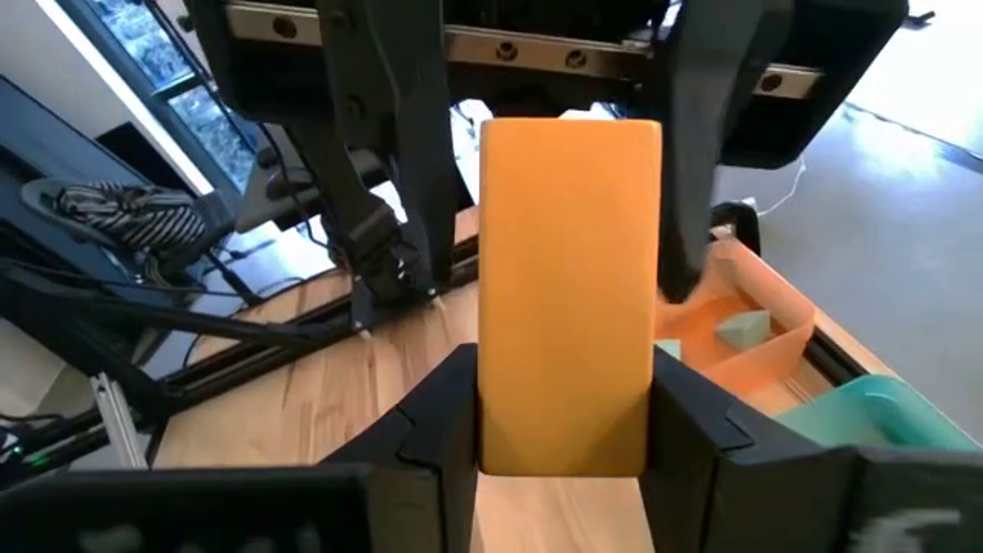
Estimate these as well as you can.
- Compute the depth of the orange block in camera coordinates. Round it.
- 3 inches
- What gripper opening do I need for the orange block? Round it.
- 1 inch
